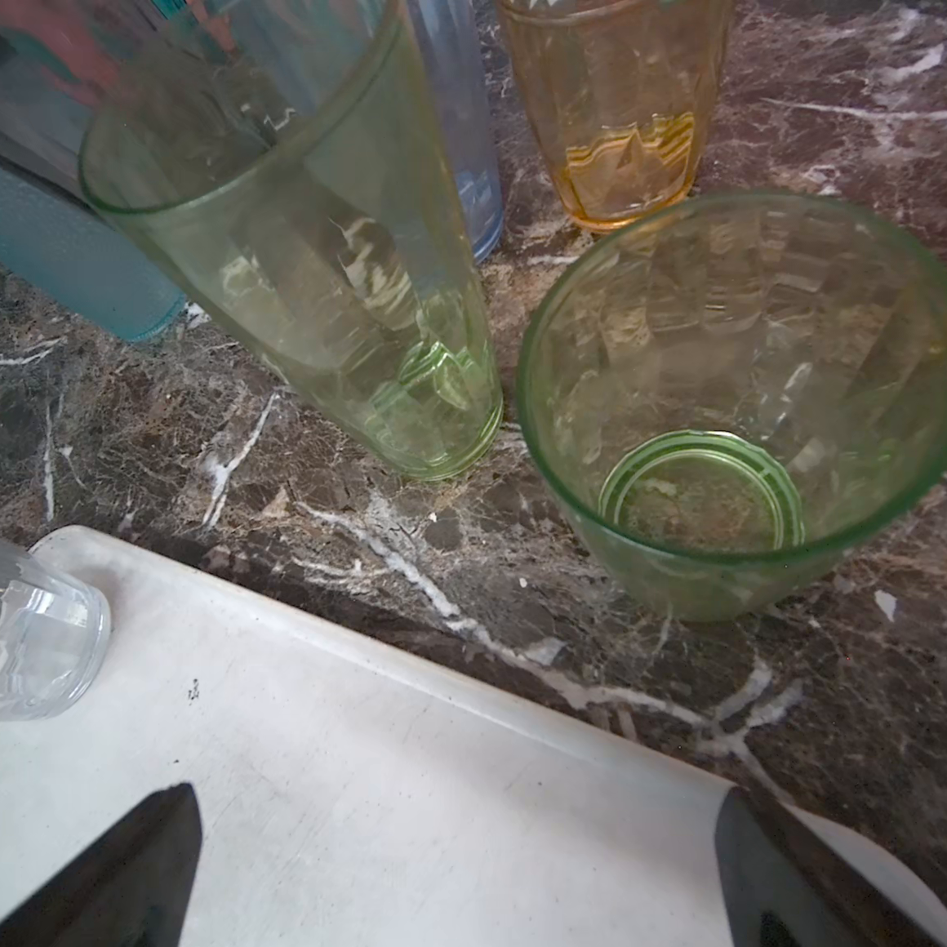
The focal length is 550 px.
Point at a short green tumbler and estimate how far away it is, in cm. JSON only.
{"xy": [750, 362], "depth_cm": 15.9}
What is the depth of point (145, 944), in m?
0.082
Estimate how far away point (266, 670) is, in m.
0.220
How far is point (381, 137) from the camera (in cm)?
11.5
